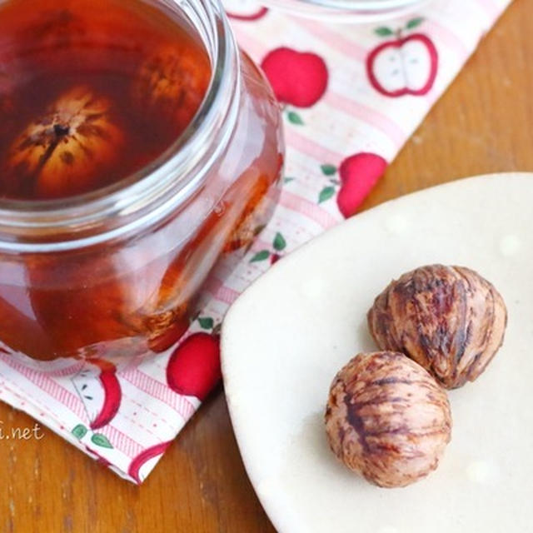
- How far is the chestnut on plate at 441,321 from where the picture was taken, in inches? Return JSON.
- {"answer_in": 16}
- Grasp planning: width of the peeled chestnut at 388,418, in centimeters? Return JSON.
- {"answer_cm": 3}
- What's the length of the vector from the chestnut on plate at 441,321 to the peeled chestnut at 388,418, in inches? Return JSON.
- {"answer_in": 1}
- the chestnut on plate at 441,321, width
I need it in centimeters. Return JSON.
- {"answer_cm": 3}
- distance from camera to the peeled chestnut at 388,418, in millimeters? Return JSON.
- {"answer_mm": 382}
